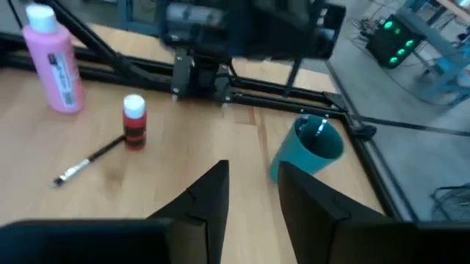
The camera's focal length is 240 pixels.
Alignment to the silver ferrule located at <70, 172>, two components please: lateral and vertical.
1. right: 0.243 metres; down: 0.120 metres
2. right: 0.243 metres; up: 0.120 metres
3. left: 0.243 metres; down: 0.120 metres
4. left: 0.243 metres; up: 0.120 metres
3
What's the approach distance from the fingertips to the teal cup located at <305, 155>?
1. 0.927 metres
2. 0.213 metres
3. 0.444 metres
2
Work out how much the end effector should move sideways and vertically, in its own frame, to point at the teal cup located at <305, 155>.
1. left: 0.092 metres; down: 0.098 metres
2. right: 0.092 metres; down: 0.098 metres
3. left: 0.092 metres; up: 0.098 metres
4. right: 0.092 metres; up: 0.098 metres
2
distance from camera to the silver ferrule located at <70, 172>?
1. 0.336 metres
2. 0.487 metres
1
